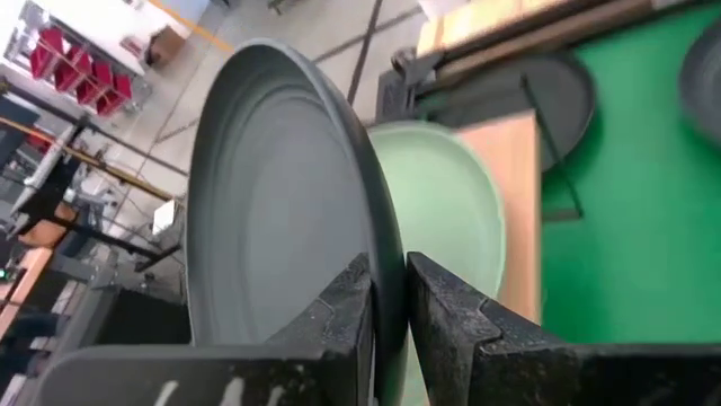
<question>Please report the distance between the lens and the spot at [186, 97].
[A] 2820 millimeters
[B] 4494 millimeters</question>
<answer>[B] 4494 millimeters</answer>
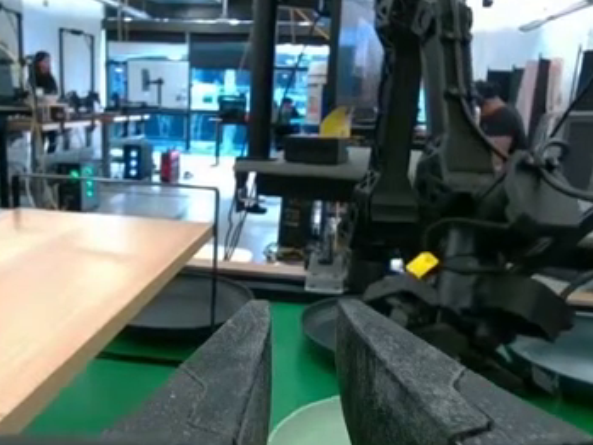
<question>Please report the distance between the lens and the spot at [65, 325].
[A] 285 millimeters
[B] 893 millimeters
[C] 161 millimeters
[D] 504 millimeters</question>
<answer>[A] 285 millimeters</answer>
